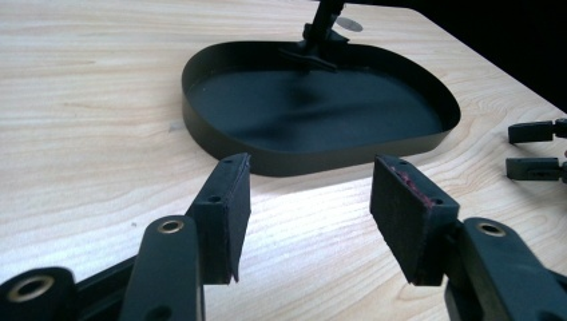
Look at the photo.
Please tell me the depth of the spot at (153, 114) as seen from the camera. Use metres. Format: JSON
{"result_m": 0.239}

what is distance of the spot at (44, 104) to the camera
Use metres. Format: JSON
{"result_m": 0.218}

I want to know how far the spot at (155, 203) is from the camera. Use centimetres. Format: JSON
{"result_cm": 18.9}

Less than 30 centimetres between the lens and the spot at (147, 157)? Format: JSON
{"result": true}

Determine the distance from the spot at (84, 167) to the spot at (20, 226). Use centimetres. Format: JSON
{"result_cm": 4.8}

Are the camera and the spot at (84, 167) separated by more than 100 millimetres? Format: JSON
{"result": true}

